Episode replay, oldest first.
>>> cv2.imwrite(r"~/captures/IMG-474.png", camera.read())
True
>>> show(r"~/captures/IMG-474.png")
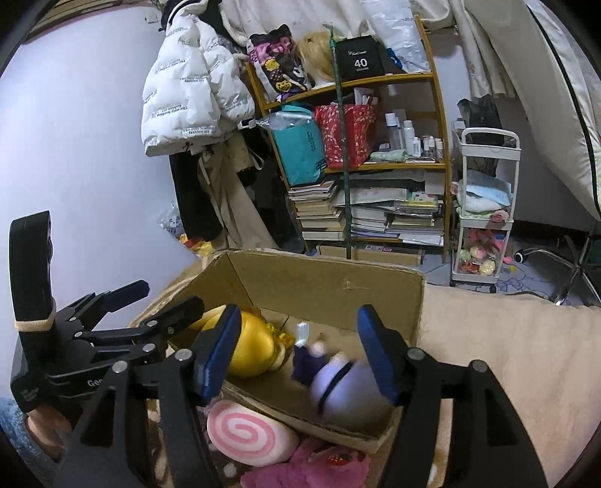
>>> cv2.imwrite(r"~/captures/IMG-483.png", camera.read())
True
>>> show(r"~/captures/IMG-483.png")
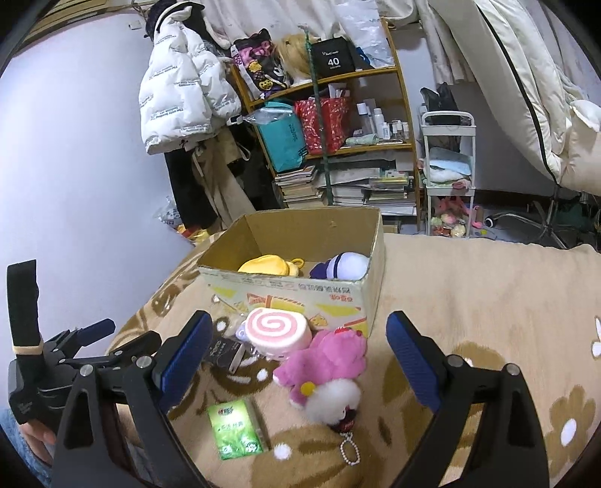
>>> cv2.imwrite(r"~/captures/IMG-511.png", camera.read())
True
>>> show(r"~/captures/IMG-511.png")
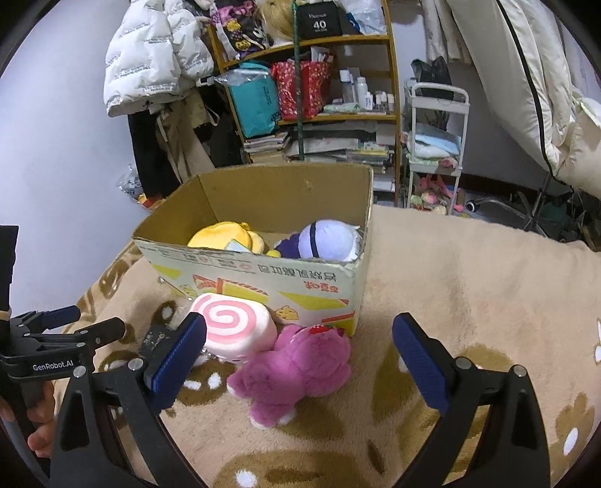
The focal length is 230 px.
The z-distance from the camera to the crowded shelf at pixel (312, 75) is 0.684 meters.
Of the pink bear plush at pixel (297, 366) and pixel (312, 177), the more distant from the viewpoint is pixel (312, 177).
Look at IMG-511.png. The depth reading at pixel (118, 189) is 0.912 meters.
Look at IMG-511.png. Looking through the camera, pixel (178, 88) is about 0.602 meters away.
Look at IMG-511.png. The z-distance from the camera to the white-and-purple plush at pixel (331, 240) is 0.244 meters.
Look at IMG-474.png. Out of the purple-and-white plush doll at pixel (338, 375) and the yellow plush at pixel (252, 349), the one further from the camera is the yellow plush.
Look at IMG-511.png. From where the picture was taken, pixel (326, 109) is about 0.816 meters away.
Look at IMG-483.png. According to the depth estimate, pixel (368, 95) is 0.928 meters from the camera.
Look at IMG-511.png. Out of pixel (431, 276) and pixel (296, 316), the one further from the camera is pixel (431, 276).
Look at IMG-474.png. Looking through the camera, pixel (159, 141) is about 0.596 meters away.
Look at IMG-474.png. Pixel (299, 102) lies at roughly 0.780 meters from the camera.
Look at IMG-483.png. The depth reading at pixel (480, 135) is 0.790 meters.
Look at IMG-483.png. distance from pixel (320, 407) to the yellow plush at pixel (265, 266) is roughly 0.239 meters
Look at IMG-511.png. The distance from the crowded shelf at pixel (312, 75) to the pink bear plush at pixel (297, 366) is 0.901 meters.
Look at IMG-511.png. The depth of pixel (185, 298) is 0.280 meters.
